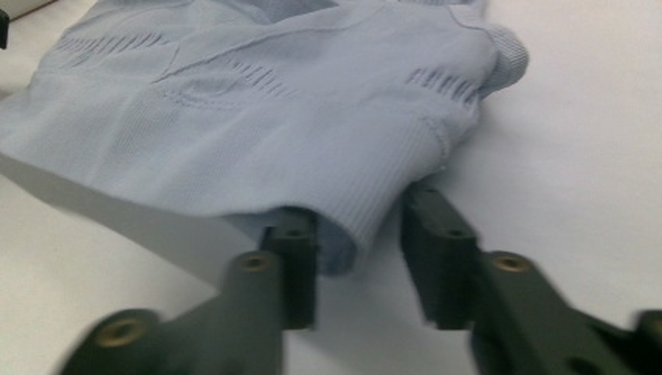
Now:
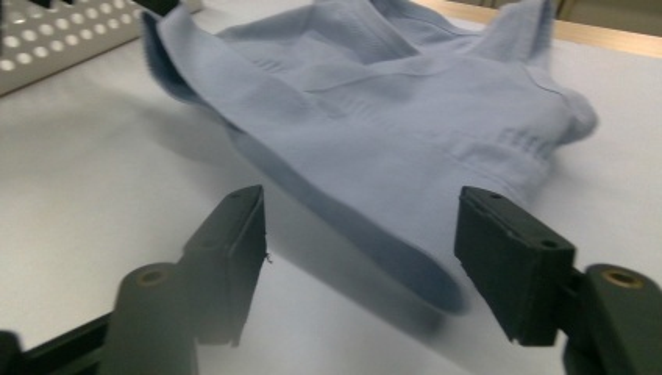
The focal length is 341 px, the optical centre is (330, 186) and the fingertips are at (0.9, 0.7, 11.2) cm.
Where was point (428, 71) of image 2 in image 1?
[343, 23]
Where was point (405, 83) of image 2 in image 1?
[313, 40]
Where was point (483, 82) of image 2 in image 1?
[401, 28]
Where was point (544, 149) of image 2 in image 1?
[464, 89]
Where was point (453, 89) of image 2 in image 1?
[369, 42]
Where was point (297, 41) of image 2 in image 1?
[191, 2]
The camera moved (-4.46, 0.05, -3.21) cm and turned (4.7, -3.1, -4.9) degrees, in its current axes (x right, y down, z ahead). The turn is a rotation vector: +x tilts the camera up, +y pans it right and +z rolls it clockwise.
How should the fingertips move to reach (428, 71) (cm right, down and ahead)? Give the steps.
Same point in image 1: (343, 23)
Lens distortion: small
With the camera's turn undone = (343, 23) rotated by (-4.7, 3.1, 4.9) degrees = (373, 58)
Parallax in x = 373 − 428 = -55 px
Pixels from centre = 373 − 330 = 43 px
Depth = (focal length × move right − pixels from centre × move ahead) / parallax = (341 × (-4.46) − 43 × (-3.21)) / (-55) = (-1520.86 − (-138.03)) / (-55) = -1382.83 / (-55) = 25.1 cm
Right of the camera ≈ 7.3 cm
Down from the camera ≈ -8.6 cm
From the fingertips = (right, down, depth) − fingertips = (7.3, -8.6, 25.1) − (0.9, 0.7, 11.2) = (6.4, -9.3, 13.9) cm
Is that point where the fingertips would close? no
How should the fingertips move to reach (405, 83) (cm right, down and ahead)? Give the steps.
Same point in image 1: (313, 40)
Lens distortion: small
With the camera's turn undone = (313, 40) rotated by (-4.7, 3.1, 4.9) degrees = (343, 72)
Parallax in x = 343 − 405 = -62 px
Pixels from centre = 343 − 330 = 13 px
Depth = (focal length × move right − pixels from centre × move ahead) / parallax = (341 × (-4.46) − 13 × (-3.21)) / (-62) = (-1520.86 − (-41.73)) / (-62) = -1479.13 / (-62) = 23.9 cm
Right of the camera = (x − centre x) × depth / focal length = (405 − 330) × 23.9 / 341 = 5.3 cm
Down from the camera = (y − centre y) × depth / focal length = (83 − 186) × 23.9 / 341 = -7.2 cm
From the fingertips = (right, down, depth) − fingertips = (5.3, -7.2, 23.9) − (0.9, 0.7, 11.2) = (4.4, -7.9, 12.7) cm
Is that point where the fingertips would close? no
